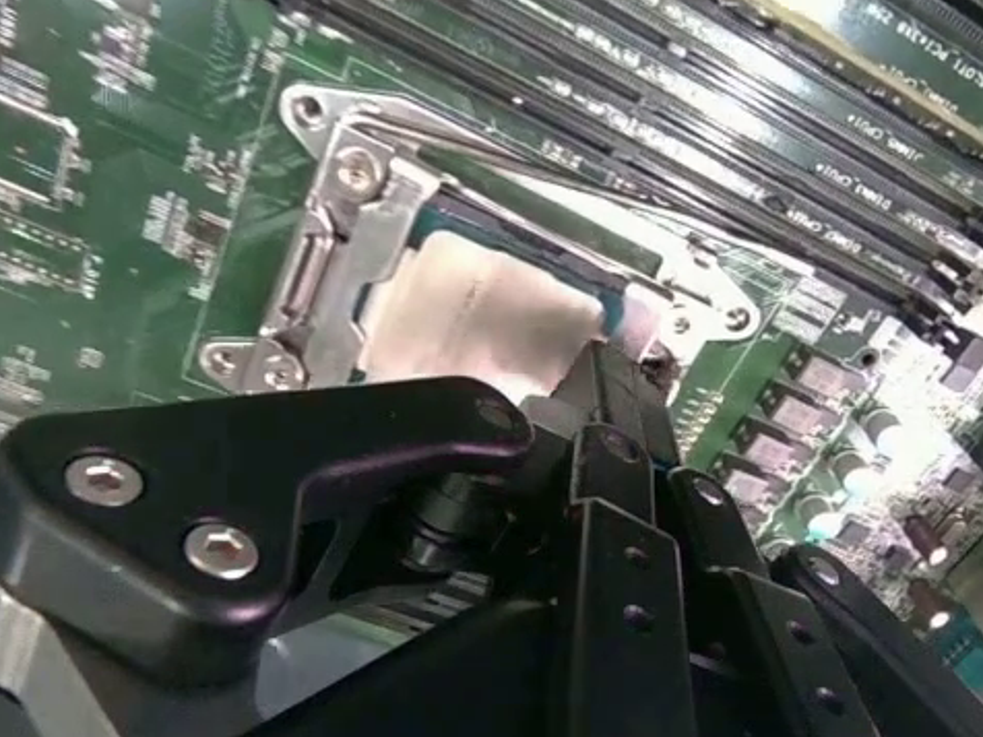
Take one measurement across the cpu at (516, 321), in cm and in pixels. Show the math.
Actual size ~ 4.6 cm
Edge pixels: (372, 301), (599, 333)
Size in pixels = sqrt((599 - 372)**2 + (333 - 301)**2) = 229 px
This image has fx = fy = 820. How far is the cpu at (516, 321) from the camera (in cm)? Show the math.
Depth = focal length * actual size / size in pixels = 820 * 4.6 / 229 = 16.5 cm
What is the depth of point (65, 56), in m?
0.143
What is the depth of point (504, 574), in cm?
11.2
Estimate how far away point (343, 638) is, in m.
0.211
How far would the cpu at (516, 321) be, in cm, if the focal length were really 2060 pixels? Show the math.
Depth = focal length * actual size / size in pixels = 2060 * 4.6 / 229 = 41.4 cm
